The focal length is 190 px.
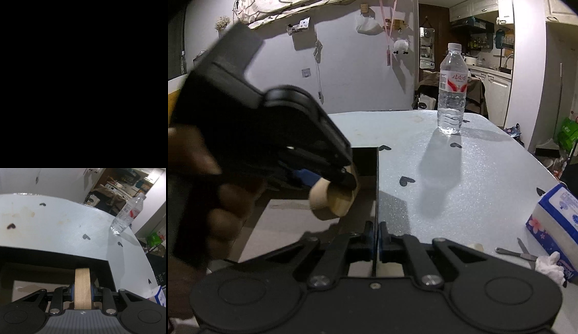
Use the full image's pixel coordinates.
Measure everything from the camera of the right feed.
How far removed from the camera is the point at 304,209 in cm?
24.5

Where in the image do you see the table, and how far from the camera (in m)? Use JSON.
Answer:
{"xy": [488, 174], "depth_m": 0.299}

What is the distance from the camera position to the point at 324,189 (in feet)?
0.57

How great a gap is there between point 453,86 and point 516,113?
4.997 ft

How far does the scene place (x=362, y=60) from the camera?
0.96 meters

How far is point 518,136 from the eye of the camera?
1.31 m

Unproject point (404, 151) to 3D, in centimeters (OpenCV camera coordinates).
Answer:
(5.3, -5.2, 37.1)

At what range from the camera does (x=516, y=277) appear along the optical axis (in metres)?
0.05

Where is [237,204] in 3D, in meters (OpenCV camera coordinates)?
(-0.094, 0.018, 0.102)

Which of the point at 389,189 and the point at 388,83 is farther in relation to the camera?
the point at 388,83

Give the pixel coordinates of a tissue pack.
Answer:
[555,218]

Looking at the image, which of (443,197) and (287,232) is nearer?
(287,232)

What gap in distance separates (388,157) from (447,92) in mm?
215

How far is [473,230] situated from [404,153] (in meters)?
0.20

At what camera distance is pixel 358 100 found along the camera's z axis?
1107 millimetres

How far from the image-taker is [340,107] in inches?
44.31

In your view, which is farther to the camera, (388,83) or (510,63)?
(510,63)

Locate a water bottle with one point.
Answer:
[452, 95]

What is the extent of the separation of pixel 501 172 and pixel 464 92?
204 millimetres

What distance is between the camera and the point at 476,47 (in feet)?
7.40
